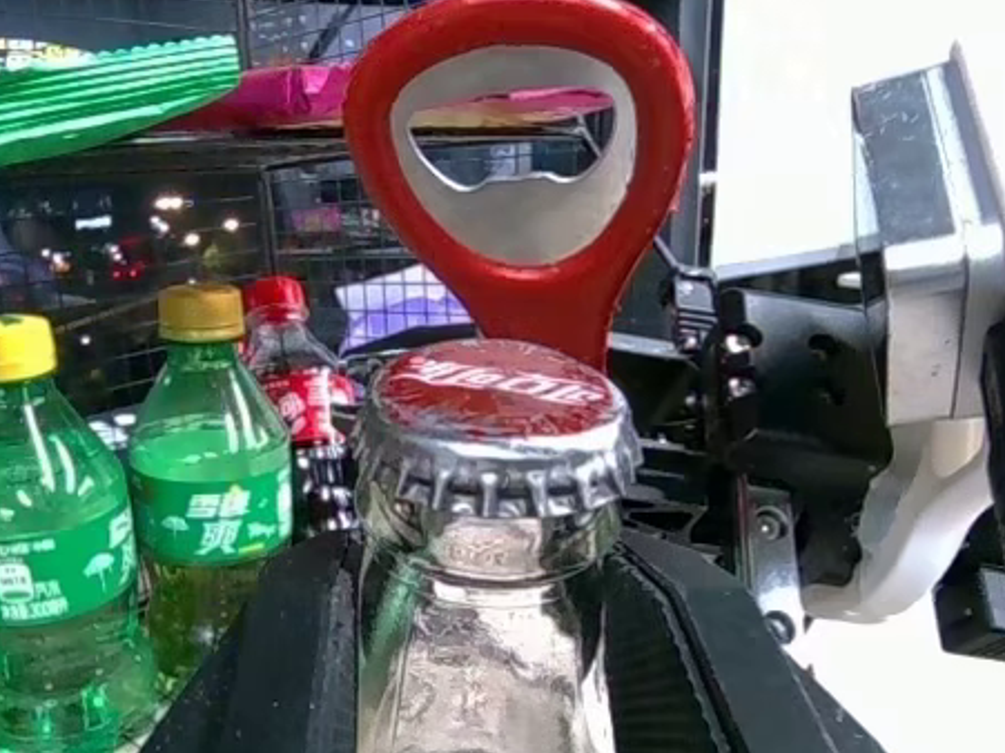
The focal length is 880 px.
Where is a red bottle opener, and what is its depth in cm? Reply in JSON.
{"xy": [544, 308], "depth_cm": 12.1}
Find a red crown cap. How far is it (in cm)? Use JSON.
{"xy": [498, 408], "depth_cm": 9.4}
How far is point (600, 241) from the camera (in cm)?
11.1
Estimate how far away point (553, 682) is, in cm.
9.7
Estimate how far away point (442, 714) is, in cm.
10.0
